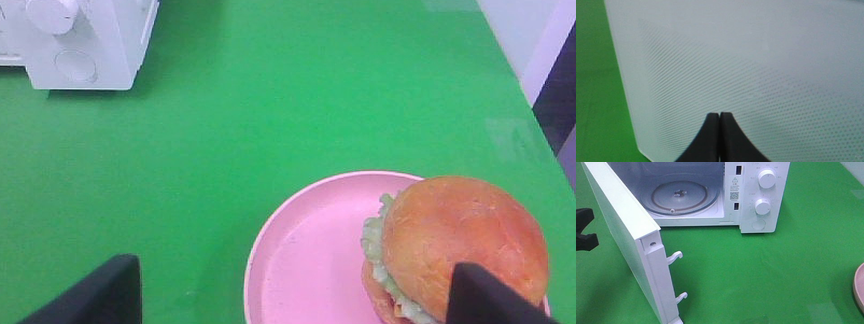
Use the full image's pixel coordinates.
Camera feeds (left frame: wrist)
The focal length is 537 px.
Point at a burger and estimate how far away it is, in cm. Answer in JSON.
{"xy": [453, 255], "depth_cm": 30.3}
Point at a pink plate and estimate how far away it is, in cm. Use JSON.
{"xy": [312, 317], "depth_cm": 36.6}
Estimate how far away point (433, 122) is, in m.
0.498
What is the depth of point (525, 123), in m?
0.500
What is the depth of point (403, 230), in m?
0.323
